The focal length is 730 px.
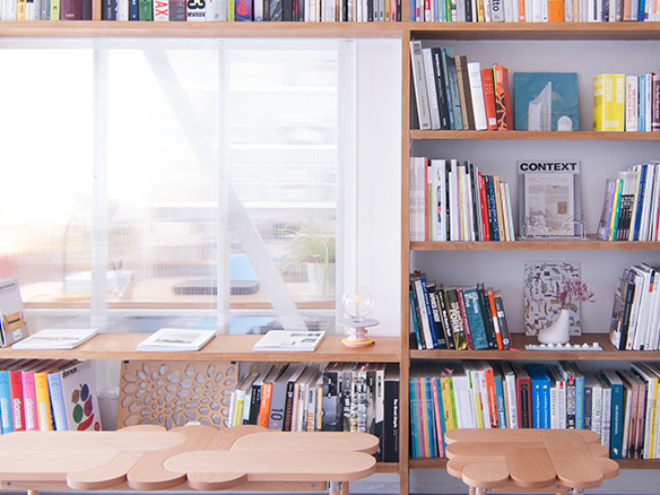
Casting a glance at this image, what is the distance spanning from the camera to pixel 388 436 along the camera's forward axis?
283 centimetres

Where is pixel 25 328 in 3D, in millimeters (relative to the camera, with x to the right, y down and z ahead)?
(-1219, 324, 3201)

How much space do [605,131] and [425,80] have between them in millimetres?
693

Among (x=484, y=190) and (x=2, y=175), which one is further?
(x=2, y=175)

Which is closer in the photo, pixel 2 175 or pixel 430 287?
pixel 430 287

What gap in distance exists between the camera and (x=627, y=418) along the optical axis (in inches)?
106

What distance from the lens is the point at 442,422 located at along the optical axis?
2.78m

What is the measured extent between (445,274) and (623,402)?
2.82ft

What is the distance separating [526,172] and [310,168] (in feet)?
2.94

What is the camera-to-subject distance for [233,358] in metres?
2.86

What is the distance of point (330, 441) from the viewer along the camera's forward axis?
7.86 feet

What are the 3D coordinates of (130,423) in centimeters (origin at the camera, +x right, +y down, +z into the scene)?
(-79, 71, 315)

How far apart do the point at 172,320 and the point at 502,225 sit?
1462 millimetres

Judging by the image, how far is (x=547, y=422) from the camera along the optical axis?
8.92 ft

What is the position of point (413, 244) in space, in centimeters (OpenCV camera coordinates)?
(32, -1, 274)

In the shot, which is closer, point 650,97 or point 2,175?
point 650,97

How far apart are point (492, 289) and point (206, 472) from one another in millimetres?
1276

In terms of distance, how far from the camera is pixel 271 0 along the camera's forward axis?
108 inches

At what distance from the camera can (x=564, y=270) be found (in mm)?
2942

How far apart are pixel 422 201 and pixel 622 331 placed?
3.02 ft

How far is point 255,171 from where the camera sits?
3.14m
